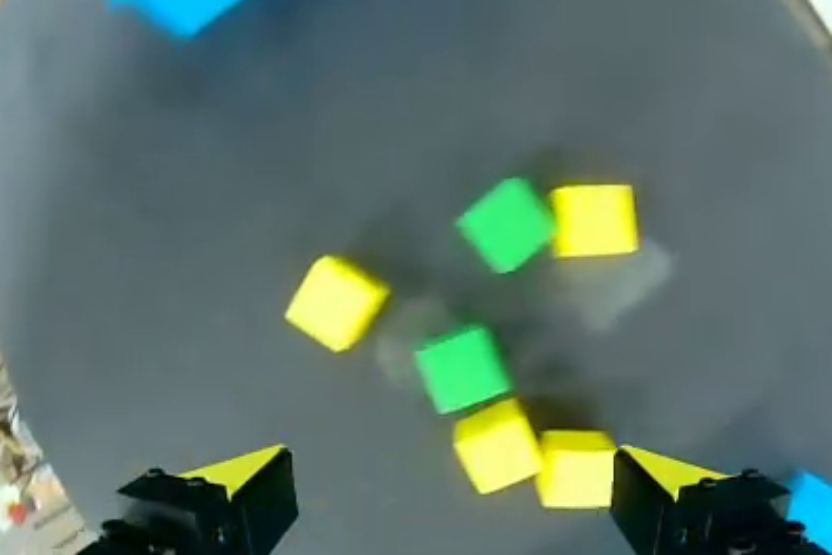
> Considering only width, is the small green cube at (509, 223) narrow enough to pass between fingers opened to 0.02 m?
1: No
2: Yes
1
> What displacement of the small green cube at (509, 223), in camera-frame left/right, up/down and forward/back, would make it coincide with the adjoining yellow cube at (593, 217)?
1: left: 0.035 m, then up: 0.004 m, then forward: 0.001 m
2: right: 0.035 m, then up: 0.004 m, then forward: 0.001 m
2
